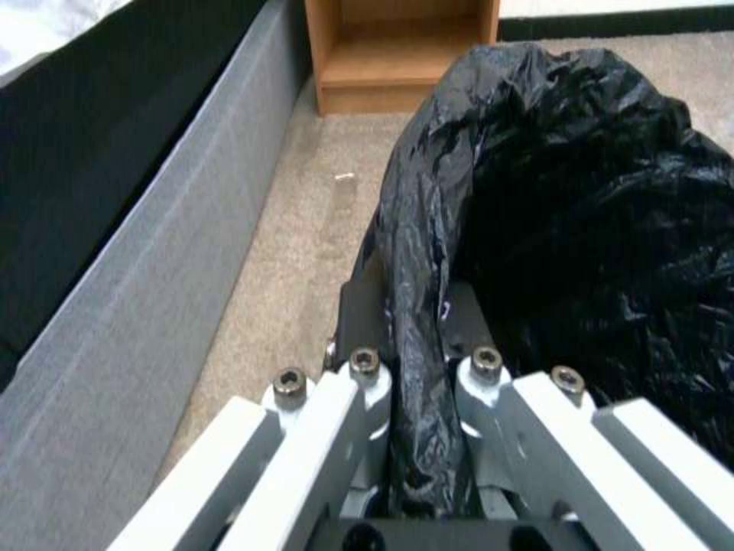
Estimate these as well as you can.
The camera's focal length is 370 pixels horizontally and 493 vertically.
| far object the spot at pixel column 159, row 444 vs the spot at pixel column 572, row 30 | The spot at pixel column 572, row 30. |
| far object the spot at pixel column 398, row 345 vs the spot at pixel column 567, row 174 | The spot at pixel column 567, row 174. |
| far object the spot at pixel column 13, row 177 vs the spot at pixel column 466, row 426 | The spot at pixel column 13, row 177. |
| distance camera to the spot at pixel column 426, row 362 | 10 centimetres. |
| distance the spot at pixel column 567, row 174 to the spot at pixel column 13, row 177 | 41 centimetres. |
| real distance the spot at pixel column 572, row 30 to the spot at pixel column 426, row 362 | 120 centimetres. |
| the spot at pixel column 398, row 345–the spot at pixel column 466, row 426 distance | 2 centimetres. |
